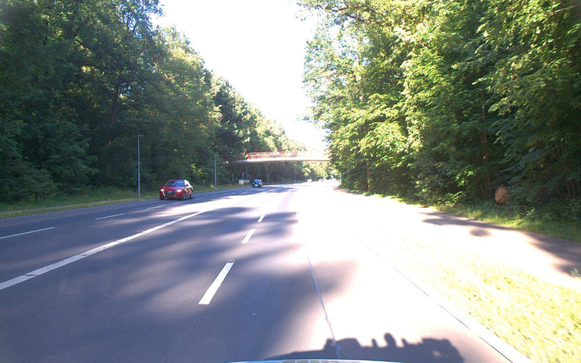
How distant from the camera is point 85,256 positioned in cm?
943

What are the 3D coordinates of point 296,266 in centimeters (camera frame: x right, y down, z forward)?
(2, 150, 873)

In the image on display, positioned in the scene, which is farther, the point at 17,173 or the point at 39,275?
the point at 17,173

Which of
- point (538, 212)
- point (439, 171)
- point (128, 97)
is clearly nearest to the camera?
point (538, 212)

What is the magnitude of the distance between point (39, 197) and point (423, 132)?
23.4 metres

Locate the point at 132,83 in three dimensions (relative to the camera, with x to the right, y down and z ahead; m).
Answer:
(-14.10, -7.88, 42.21)

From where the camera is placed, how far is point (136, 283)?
23.6 feet

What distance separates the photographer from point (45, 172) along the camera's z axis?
1258 inches

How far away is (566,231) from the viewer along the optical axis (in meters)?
13.3

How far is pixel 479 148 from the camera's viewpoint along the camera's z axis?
80.7 feet

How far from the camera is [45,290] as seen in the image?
667 cm

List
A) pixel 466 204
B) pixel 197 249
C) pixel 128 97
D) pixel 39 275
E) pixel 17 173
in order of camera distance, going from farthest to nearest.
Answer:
pixel 128 97 > pixel 17 173 > pixel 466 204 > pixel 197 249 > pixel 39 275

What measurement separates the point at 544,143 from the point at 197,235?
11837mm

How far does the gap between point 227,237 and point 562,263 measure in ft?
25.7

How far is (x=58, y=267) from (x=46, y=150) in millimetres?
27748

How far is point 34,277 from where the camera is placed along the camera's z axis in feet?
24.5

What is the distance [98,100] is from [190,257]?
49034 mm

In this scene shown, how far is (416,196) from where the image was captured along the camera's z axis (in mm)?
30959

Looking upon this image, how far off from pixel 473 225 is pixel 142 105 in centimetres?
3368

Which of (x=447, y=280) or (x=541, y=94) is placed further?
(x=541, y=94)

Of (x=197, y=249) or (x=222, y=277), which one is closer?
(x=222, y=277)

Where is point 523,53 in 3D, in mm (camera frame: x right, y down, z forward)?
(6122, -3178, 13087)

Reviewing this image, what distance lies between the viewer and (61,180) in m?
33.5
